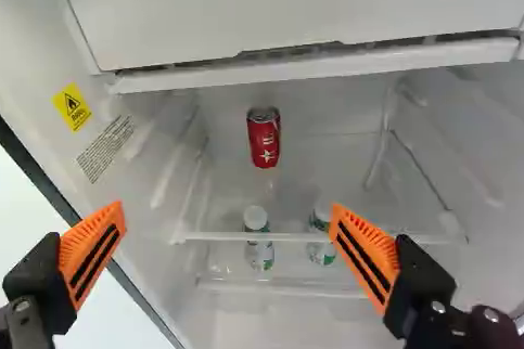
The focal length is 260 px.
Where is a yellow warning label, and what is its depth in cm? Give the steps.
Position in the image: (74, 105)
Opposite edges: (61, 90), (84, 123)
Apparent size = sqrt((84 - 61)**2 + (123 - 90)**2) = 40 px
Actual size ~ 3.2 cm
Depth = focal length * actual size / apparent size = 260 * 3.2 / 40 = 20.8 cm
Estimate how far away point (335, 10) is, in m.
0.186
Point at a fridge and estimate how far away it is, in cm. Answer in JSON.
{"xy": [3, 22], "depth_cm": 16.1}
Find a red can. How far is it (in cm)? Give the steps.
Position in the image: (263, 138)
Opposite edges: (263, 108), (263, 168)
Apparent size = 168 - 108 = 60 px
Actual size ~ 10.7 cm
Depth = focal length * actual size / apparent size = 260 * 10.7 / 60 = 46.4 cm
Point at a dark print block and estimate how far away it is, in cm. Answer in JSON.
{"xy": [104, 150], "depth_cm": 25.4}
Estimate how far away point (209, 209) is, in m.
0.564
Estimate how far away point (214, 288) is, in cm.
49.6
